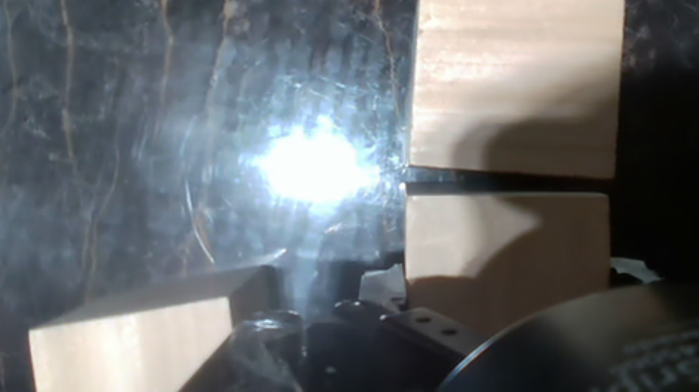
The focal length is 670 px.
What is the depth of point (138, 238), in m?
0.25
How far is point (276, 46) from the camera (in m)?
0.26
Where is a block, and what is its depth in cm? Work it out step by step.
Position in the image: (518, 37)
Edge pixels: (414, 68), (620, 81)
Apparent span = √((620 - 414)² + (81 - 68)²) = 206 px
Real span ≈ 6.1 cm
Depth = focal length × real span / apparent span = 670 × 6.1 / 206 = 19.8 cm
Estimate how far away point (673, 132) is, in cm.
25.3
